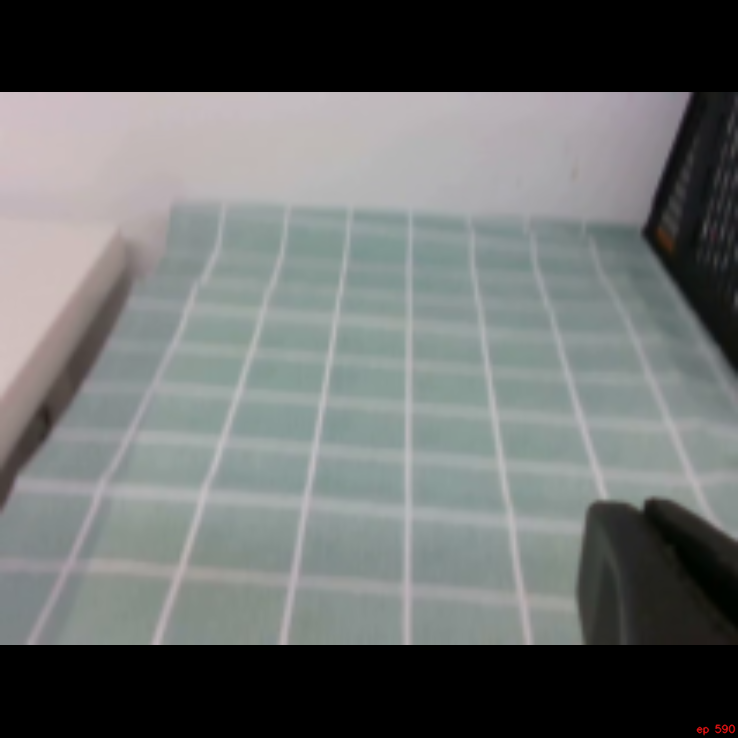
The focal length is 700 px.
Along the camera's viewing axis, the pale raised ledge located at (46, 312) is 417 mm out.
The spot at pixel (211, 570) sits 282 mm from the camera.
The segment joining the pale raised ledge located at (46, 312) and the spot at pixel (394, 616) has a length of 281 mm.
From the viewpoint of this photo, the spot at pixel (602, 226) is 538 mm away.
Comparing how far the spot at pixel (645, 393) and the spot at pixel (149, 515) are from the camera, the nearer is the spot at pixel (149, 515).
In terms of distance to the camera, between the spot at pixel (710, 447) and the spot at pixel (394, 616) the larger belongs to the spot at pixel (710, 447).
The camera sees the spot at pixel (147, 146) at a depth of 486 mm.
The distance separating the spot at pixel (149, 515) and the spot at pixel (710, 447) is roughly 273 mm.
